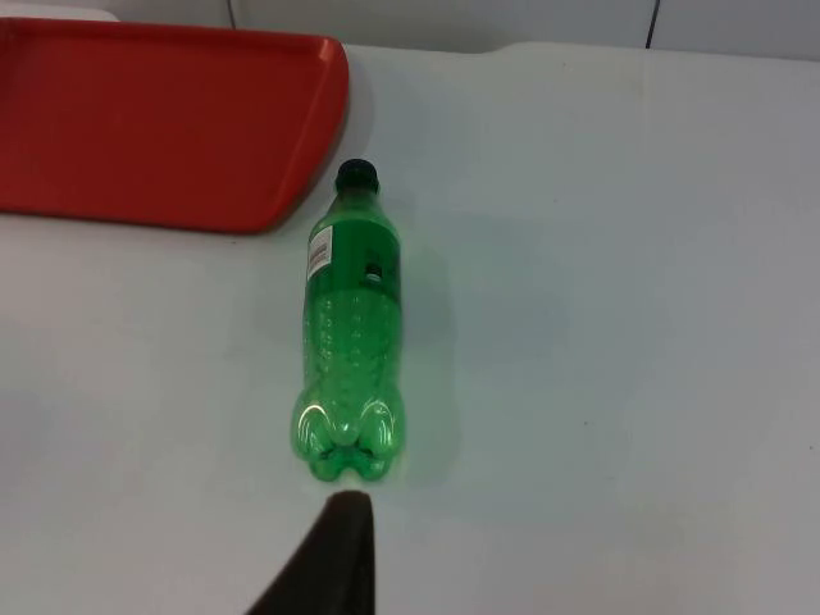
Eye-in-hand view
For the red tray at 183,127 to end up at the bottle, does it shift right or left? Right.
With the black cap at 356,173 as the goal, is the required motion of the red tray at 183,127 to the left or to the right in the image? Right.
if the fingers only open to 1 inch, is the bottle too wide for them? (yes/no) Yes.
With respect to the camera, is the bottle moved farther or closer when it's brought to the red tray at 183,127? Farther.
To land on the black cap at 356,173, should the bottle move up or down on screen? Up.
